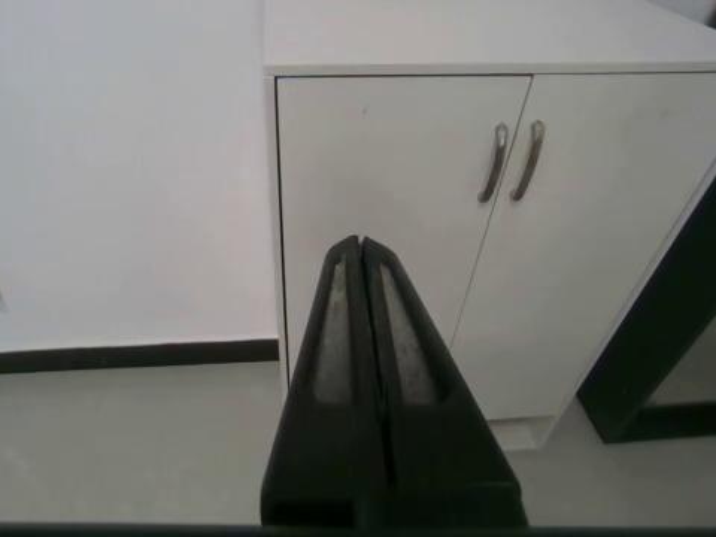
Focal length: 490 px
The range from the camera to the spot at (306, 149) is 44.3 centimetres.
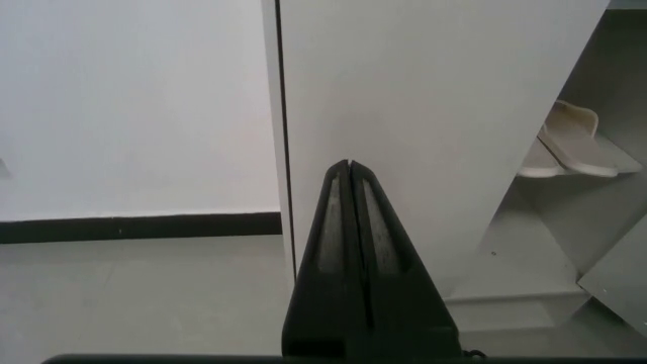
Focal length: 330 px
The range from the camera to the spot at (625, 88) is 44.4 centimetres.
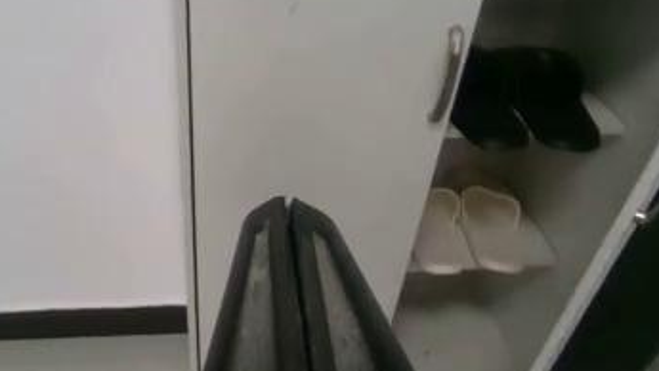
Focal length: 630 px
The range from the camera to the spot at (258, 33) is 48.2 centimetres.
